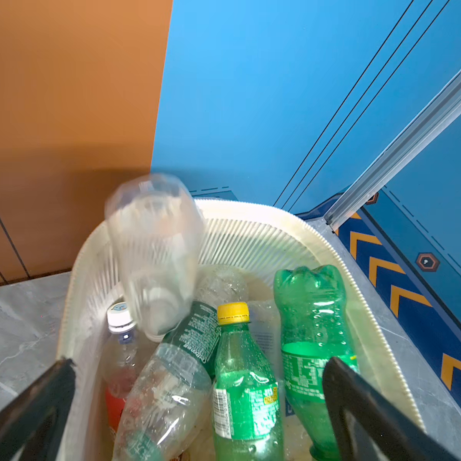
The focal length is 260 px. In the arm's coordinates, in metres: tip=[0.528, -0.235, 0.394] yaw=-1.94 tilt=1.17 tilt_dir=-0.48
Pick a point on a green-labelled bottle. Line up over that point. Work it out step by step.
Green-labelled bottle: pixel (248, 425)
Going straight down, the gripper lands at: (147, 420)
Error right in the image ≈ 0.066 m
Error up in the image ≈ -0.005 m
Image right, in the arm's axes = (cos(yaw), sin(yaw)) = (cos(-1.94), sin(-1.94)) = (-0.361, -0.933)
Image up, in the arm's axes = (-sin(yaw), cos(yaw)) = (0.933, -0.361)
Move = error right × image right + error up × image up = 0.066 × (-0.361, -0.933) + (-0.005) × (0.933, -0.361) = (-0.028, -0.060) m
Target = tip + move = (0.528, -0.235) + (-0.028, -0.060) = (0.500, -0.295) m
Length of the move = √((-0.028)² + (-0.060)²) = 0.066 m
Lined up to begin with (within 0.02 m)? 0.066 ≥ 0.02, so no
